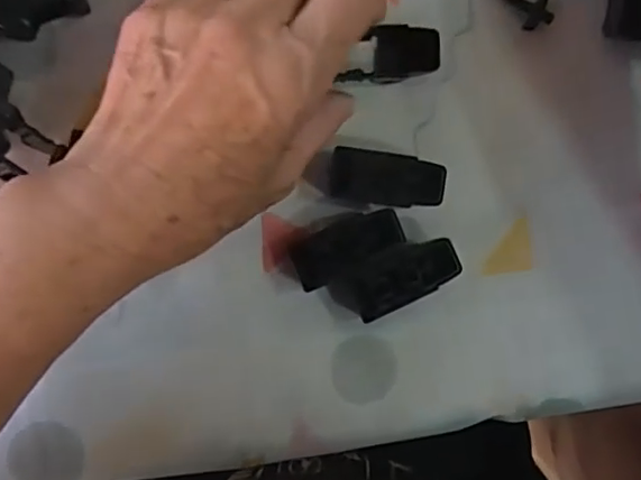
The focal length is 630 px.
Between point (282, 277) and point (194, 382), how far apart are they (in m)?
0.063

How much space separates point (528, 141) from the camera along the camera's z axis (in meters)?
0.301

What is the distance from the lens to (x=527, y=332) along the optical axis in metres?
0.307

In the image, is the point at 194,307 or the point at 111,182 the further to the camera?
the point at 194,307

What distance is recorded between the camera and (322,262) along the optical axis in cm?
27.8

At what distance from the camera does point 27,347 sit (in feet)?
0.662

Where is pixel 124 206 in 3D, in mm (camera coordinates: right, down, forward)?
(-64, -11, 207)

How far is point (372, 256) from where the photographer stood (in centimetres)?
27.9

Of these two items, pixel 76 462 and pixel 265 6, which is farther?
pixel 76 462

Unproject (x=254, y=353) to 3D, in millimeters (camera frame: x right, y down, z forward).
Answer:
(-31, 52, 291)

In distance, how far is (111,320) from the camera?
0.921 feet

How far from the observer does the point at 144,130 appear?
0.213m

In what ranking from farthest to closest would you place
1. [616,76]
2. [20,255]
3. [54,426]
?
1. [616,76]
2. [54,426]
3. [20,255]

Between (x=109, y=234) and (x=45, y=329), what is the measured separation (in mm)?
37

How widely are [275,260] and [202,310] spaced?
0.131ft

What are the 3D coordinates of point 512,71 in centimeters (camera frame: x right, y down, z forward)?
(9.1, -8.0, 29.9)

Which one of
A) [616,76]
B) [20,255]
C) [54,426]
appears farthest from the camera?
[616,76]

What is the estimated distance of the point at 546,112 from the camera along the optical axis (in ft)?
0.990

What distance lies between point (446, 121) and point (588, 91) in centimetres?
7.2

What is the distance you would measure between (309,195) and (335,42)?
0.293 ft

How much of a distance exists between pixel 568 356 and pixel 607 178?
88 mm

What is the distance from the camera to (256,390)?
293mm
